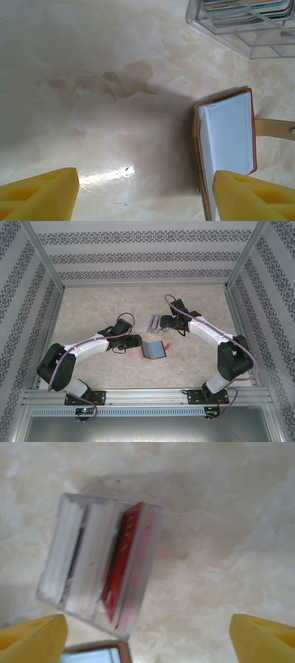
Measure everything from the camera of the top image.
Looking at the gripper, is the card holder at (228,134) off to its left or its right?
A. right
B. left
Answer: A
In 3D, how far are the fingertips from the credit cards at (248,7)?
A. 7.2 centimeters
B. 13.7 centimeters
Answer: B
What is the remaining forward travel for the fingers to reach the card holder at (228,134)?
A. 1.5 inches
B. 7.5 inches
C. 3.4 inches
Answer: C
